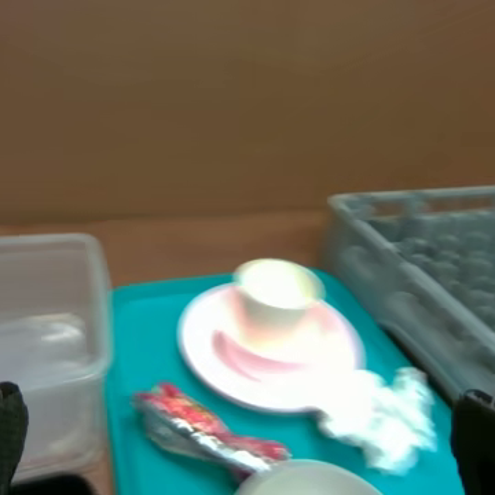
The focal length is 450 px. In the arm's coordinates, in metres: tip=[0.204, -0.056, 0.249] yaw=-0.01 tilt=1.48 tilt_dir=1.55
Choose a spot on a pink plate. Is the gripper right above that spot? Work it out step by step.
Pink plate: at (268, 385)
Going straight down, the gripper lands: below the picture
Error right in the picture ≈ 0.062 m
Error up in the picture ≈ 0.226 m
Picture right, in the arm's axes = (cos(yaw), sin(yaw)) = (cos(-0.01), sin(-0.01)) = (1.000, -0.010)
Picture up, in the arm's axes = (-sin(yaw), cos(yaw)) = (0.010, 1.000)
Move = error right * picture right + error up * picture up = 0.062 * (1.000, -0.010) + 0.226 * (0.010, 1.000) = (0.064, 0.225) m
New position = tip + move = (0.204, -0.056) + (0.064, 0.225) = (0.268, 0.169) m
Distance to move = sqrt(0.064^2 + 0.225^2) = 0.234 m
Lined up (within 0.02 m)? 0.234 >= 0.02, so no
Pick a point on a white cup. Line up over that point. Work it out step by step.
White cup: at (281, 289)
Going straight down, the gripper lands: below the picture
Error right in the picture ≈ 0.062 m
Error up in the picture ≈ 0.274 m
Picture right, in the arm's axes = (cos(yaw), sin(yaw)) = (cos(-0.01), sin(-0.01)) = (1.000, -0.010)
Picture up, in the arm's axes = (-sin(yaw), cos(yaw)) = (0.010, 1.000)
Move = error right * picture right + error up * picture up = 0.062 * (1.000, -0.010) + 0.274 * (0.010, 1.000) = (0.065, 0.273) m
New position = tip + move = (0.204, -0.056) + (0.065, 0.273) = (0.269, 0.217) m
Distance to move = sqrt(0.065^2 + 0.273^2) = 0.281 m
Lined up before moving (within 0.02 m)? 0.281 >= 0.02, so no
